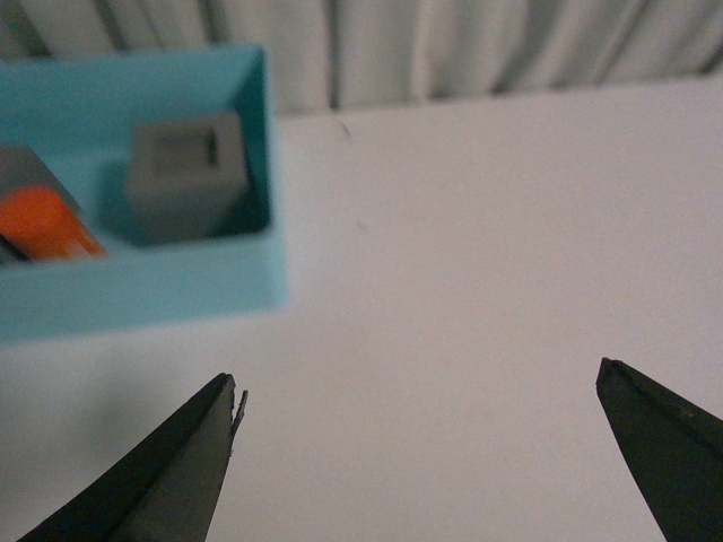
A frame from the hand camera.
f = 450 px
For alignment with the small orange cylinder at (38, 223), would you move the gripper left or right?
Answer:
From what I can see, left.
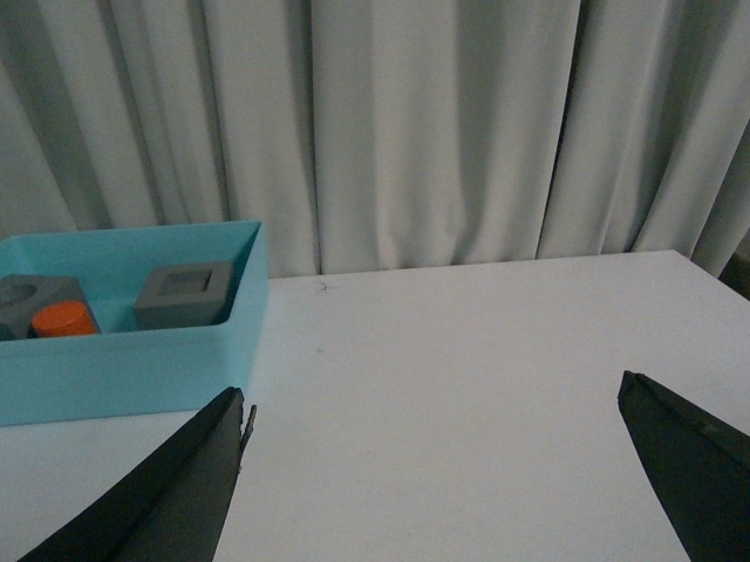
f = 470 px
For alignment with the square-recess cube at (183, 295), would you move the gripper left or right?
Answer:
From what I can see, left.
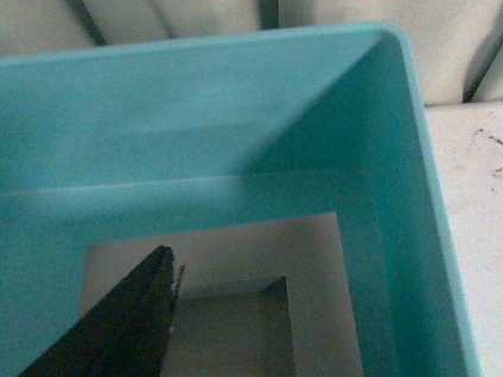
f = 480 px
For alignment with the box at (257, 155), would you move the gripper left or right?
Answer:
From what I can see, left.
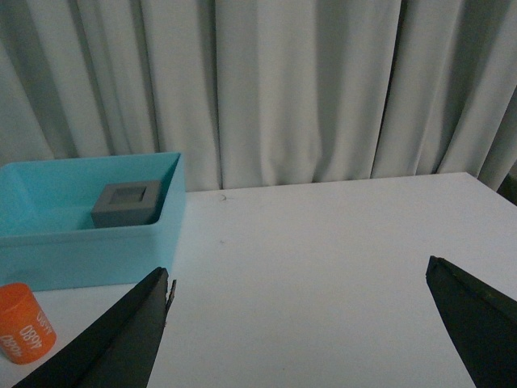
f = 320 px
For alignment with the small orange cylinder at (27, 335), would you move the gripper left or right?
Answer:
From what I can see, left.
